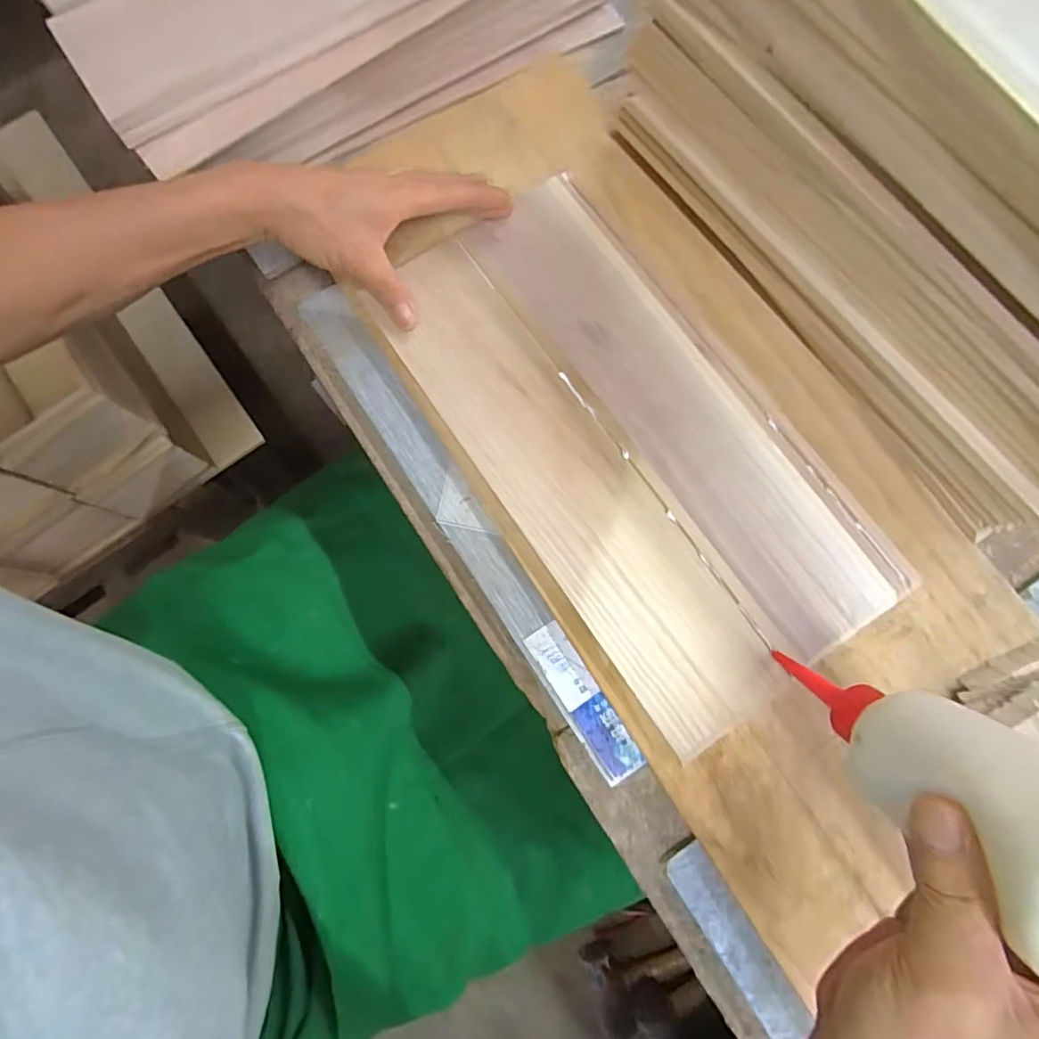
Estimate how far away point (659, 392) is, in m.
0.36
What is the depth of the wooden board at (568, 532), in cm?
36.2
